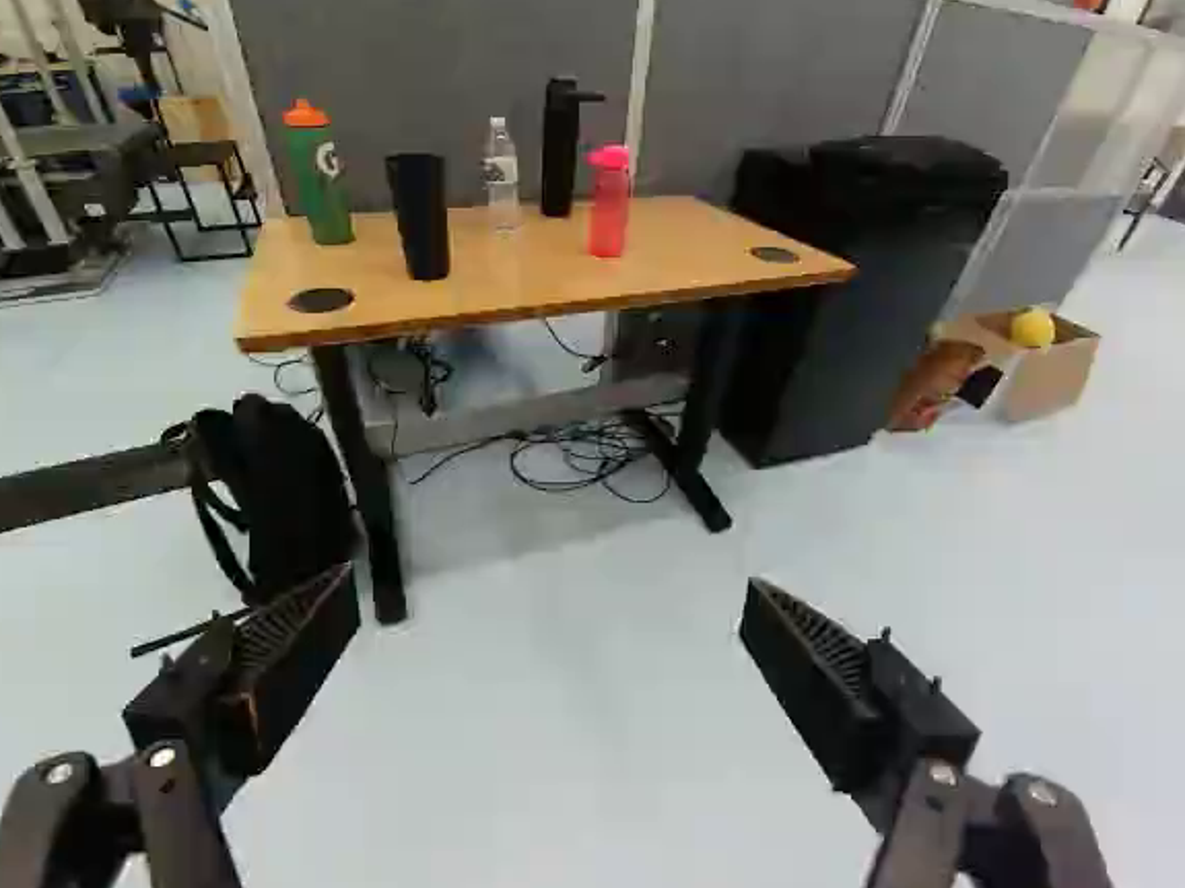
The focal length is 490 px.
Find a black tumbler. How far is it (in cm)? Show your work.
Position in the image: (423, 215)
Opposite edges: (396, 218), (445, 216)
Size in pixels = √((445 − 396)² + (218 − 216)²) = 49 px
True size ≈ 8.0 cm
Distance = focal length × true size / size in pixels = 490 × 8.0 / 49 = 80.0 cm
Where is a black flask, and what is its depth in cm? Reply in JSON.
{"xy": [565, 145], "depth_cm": 106.9}
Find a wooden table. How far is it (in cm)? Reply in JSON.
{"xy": [553, 277], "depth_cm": 90.0}
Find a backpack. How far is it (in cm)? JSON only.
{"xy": [281, 495], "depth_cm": 107.4}
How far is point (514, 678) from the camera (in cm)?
101.6
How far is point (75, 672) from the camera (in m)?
0.999
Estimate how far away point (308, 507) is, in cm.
111.1
